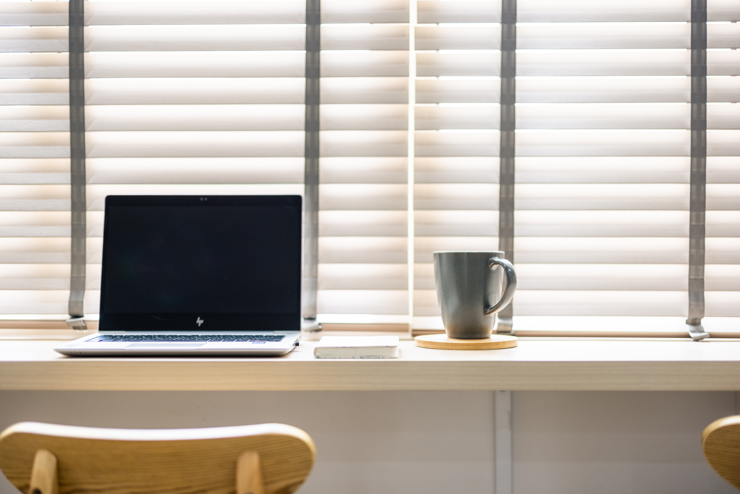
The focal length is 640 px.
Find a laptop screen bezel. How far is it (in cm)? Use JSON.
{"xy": [209, 318], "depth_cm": 98.7}
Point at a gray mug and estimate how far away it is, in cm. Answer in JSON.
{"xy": [472, 290], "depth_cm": 95.5}
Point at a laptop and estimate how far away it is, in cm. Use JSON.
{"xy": [198, 275], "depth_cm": 99.6}
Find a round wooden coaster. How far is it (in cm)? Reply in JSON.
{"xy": [465, 343], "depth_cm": 93.3}
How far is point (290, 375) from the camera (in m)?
0.847
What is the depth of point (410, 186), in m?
1.115
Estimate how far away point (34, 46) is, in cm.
111.1
